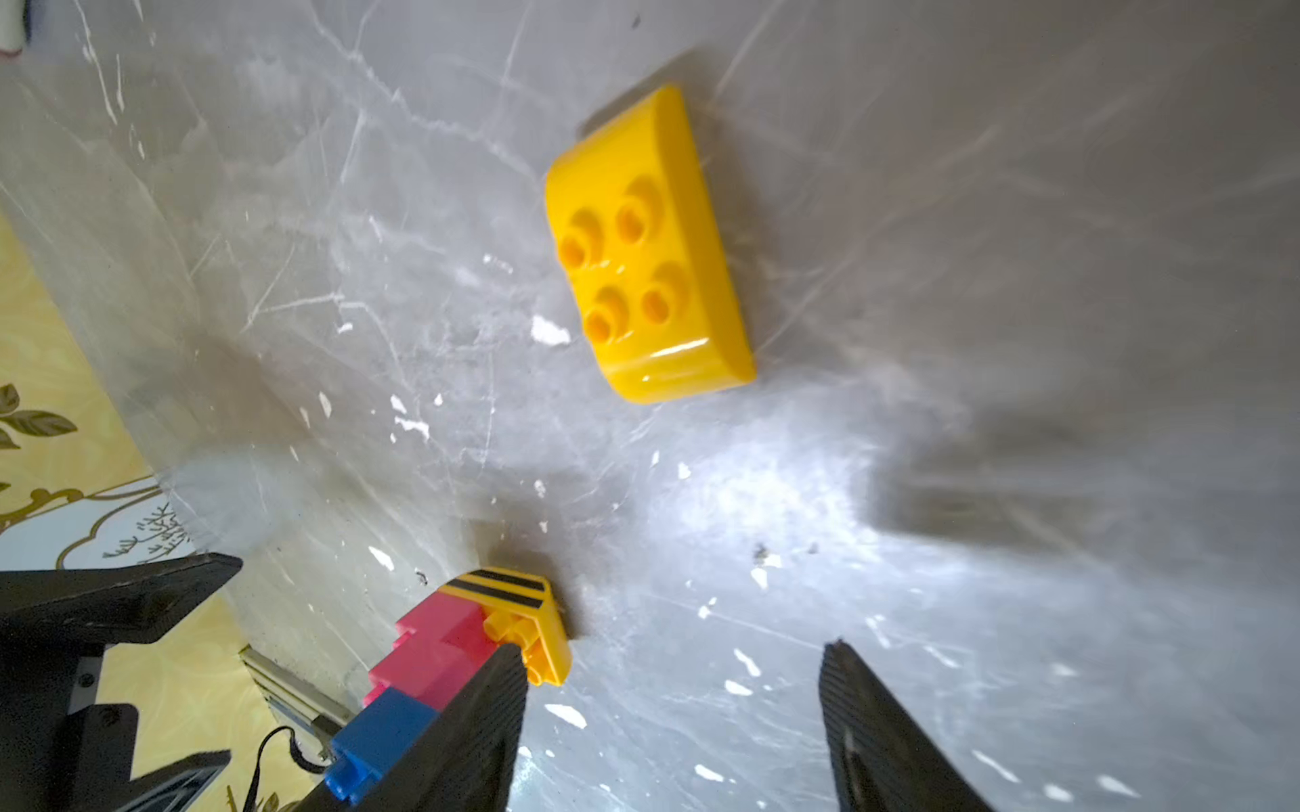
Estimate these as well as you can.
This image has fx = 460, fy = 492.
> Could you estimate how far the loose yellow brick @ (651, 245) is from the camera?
The loose yellow brick @ (651, 245) sits about 3.9in away.
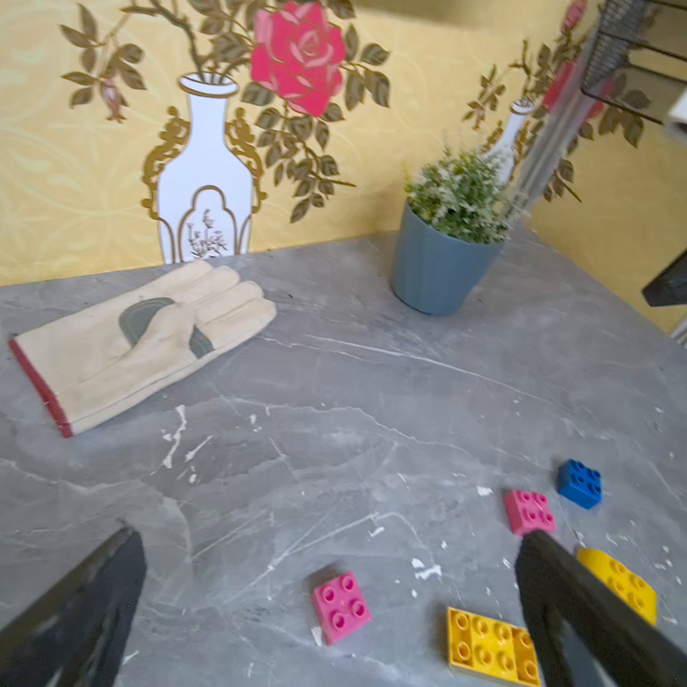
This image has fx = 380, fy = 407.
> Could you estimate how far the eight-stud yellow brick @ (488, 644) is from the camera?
The eight-stud yellow brick @ (488, 644) sits about 10.7in away.
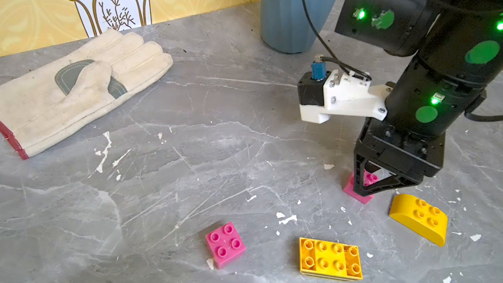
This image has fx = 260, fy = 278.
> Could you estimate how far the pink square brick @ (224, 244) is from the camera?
The pink square brick @ (224, 244) sits about 10.3in away.
